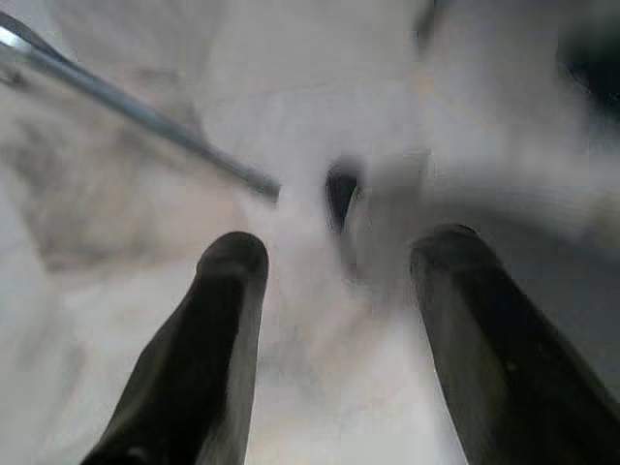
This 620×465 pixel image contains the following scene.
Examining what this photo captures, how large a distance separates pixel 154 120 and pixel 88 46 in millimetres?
289

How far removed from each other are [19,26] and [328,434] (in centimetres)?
59.5

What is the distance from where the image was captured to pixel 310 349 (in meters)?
0.580

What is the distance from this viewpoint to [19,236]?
550mm

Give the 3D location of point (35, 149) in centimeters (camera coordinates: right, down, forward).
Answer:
(-40.2, -12.2, 55.3)

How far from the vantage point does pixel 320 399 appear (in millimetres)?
579

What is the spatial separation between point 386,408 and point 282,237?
11.96 inches

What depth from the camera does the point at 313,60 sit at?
0.586m

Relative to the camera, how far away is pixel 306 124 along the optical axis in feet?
1.916

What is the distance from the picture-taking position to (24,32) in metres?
0.277

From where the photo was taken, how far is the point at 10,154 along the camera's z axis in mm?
550

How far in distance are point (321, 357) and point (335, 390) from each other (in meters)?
0.055

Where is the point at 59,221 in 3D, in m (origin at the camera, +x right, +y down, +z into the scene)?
(-0.367, -0.018, 0.555)

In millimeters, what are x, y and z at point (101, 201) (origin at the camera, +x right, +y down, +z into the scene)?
(-308, -48, 559)

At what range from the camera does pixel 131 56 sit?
1.854 feet

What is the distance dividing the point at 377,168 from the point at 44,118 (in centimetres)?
49.6

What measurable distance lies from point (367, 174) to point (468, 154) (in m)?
0.162

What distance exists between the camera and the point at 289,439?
1.886 feet
